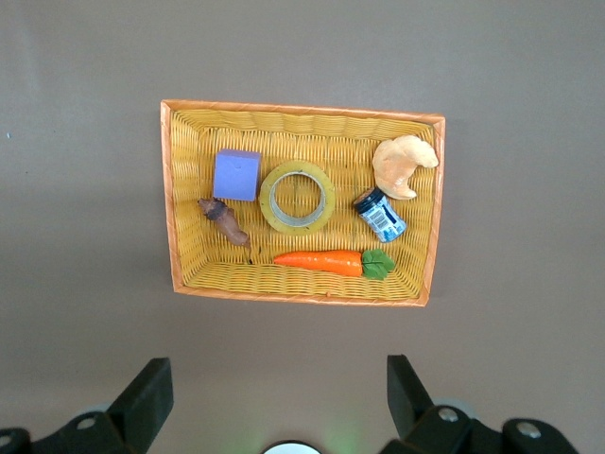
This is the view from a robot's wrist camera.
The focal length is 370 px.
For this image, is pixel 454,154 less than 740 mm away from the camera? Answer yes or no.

Yes

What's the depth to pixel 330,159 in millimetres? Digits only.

563

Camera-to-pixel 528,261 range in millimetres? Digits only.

601

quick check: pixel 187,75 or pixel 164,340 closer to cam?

pixel 187,75

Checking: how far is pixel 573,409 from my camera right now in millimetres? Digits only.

661

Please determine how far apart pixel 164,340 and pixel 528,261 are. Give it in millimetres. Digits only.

629

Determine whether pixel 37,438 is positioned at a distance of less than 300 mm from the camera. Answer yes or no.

No

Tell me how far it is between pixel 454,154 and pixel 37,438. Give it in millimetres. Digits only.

896

